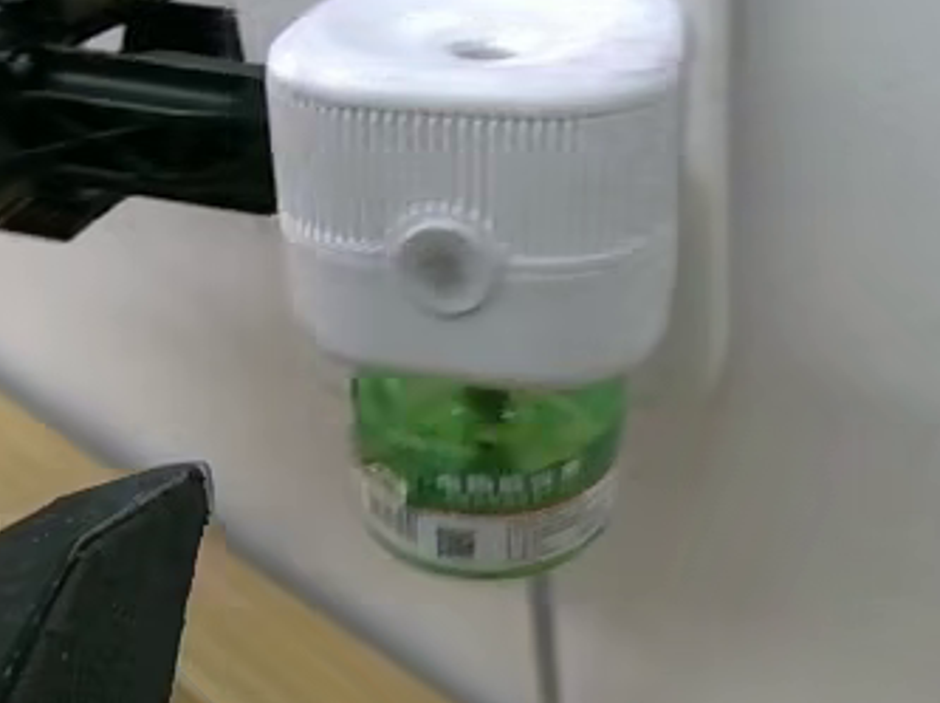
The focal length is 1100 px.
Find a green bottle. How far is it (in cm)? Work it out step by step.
Location: (486, 484)
Edges: (359, 472), (613, 481)
Size in the image = √((613 - 359)² + (481 - 472)²) = 254 px
Physical size ≈ 4.1 cm
Distance = focal length · physical size / size in the image = 1100 · 4.1 / 254 = 17.8 cm
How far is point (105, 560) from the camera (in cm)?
8.0
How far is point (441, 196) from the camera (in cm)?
13.3
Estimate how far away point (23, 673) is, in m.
0.066
